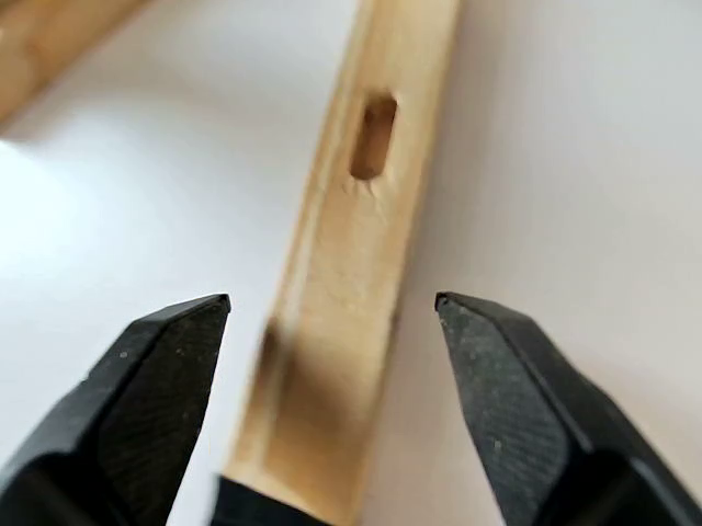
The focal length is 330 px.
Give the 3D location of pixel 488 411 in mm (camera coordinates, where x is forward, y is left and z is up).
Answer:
(70, -31, -27)

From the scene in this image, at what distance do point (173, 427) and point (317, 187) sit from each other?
3.00 inches

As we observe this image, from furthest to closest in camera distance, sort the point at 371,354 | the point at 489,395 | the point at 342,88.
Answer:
the point at 342,88
the point at 371,354
the point at 489,395

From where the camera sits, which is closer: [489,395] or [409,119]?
[489,395]

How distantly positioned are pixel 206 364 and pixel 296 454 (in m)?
0.033

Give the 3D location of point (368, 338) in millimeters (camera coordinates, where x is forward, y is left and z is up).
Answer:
(94, -7, -16)

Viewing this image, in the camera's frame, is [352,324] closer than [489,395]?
No

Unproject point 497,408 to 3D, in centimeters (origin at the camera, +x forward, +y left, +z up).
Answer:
(6.7, -3.1, -2.5)

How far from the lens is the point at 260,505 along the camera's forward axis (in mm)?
99

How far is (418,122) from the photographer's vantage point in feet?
0.368

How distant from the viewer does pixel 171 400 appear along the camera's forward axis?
69mm

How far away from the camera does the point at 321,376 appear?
0.300 feet

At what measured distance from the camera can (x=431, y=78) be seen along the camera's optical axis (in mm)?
117

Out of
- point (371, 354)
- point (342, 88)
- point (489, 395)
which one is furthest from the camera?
point (342, 88)

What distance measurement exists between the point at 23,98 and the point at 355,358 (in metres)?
0.203

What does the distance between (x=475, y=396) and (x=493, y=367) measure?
0.038ft

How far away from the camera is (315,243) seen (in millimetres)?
102

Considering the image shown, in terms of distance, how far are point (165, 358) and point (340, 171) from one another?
74 mm

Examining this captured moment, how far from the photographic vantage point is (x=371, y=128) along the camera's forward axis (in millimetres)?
116

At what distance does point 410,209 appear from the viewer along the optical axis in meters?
0.104

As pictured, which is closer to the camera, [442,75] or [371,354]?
[371,354]

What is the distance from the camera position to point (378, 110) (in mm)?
117
